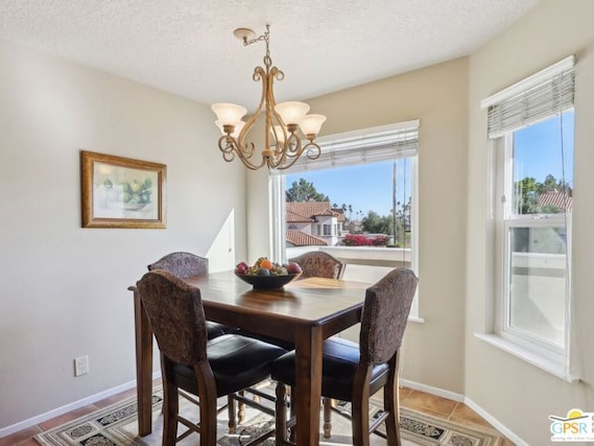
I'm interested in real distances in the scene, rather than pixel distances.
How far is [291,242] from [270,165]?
1564 millimetres

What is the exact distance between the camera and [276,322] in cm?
150

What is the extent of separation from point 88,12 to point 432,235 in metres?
2.56

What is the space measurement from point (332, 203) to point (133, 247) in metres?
1.76

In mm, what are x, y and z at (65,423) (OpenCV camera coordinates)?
(-1521, 1319, 2378)

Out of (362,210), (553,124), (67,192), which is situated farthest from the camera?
(362,210)

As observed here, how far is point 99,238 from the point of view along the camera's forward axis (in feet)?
8.85

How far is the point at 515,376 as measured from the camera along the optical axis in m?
2.01

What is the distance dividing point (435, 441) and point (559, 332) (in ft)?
3.10

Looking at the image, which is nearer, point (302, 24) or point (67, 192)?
point (302, 24)

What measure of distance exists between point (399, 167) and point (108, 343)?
8.75ft

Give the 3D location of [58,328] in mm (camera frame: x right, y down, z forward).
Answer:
(-1629, 724, 2482)

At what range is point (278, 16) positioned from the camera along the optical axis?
1.97 metres

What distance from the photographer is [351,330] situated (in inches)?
120

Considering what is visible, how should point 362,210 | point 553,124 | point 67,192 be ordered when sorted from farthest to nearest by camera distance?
point 362,210, point 67,192, point 553,124

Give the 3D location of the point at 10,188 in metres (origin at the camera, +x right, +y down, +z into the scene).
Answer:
(-1.79, -0.22, 2.29)

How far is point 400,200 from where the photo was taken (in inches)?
113

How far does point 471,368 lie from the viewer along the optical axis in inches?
94.1

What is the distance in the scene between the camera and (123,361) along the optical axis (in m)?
2.85

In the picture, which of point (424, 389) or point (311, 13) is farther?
point (424, 389)

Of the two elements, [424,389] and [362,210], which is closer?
[424,389]

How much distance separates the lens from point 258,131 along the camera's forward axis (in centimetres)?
370

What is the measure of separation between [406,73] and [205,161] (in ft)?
6.50
